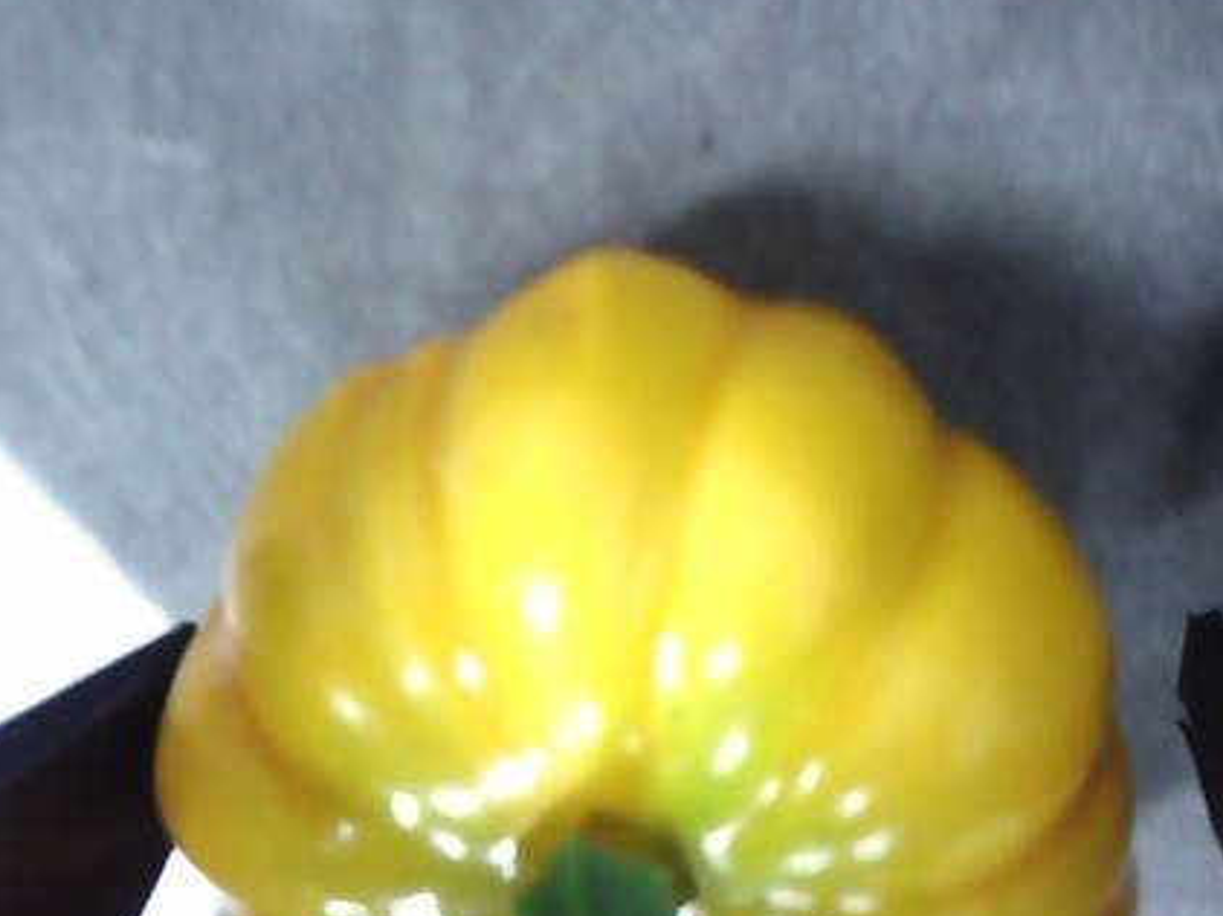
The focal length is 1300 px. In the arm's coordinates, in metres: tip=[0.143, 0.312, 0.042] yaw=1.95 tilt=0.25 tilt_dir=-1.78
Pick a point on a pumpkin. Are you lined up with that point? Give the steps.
Pumpkin: at (647, 647)
Where the gripper would land: (705, 663)
Error right in the image ≈ 0.002 m
Error up in the image ≈ 0.018 m
Image right, in the arm's axes = (cos(yaw), sin(yaw)) = (cos(1.95), sin(1.95)) = (-0.370, 0.929)
Image up, in the arm's axes = (-sin(yaw), cos(yaw)) = (-0.929, -0.370)
Move = error right × image right + error up × image up = 0.002 × (-0.370, 0.929) + 0.018 × (-0.929, -0.370) = (-0.017, -0.005) m
Target = tip + move = (0.143, 0.312) + (-0.017, -0.005) = (0.126, 0.307) m
Distance to move = √((-0.017)² + (-0.005)²) = 0.018 m
Lined up (within 0.02 m)? 0.018 < 0.02, so yes
